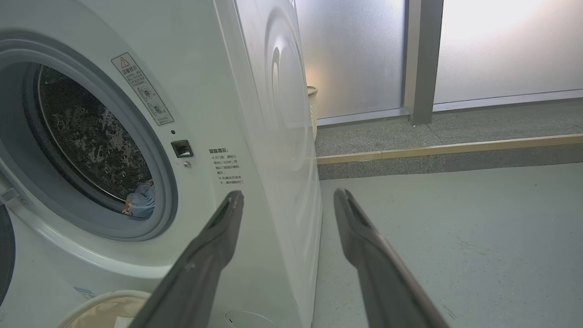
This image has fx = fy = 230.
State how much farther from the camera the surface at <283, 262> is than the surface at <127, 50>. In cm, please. 10.5 cm
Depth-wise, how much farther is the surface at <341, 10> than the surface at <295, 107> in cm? 54.4 cm
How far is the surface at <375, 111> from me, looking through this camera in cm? 122.4 cm
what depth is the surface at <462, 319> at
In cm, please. 48.1 cm
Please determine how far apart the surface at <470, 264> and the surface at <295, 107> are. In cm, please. 60.1 cm
